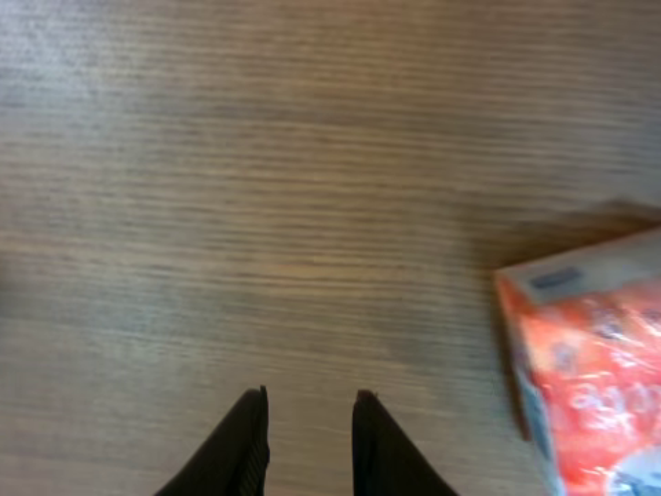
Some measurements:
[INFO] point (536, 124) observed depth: 11.8cm
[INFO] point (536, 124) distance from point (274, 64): 7.0cm
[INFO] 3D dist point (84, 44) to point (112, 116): 1.9cm
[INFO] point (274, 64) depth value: 11.4cm
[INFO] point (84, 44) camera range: 11.3cm
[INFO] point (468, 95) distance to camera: 11.6cm
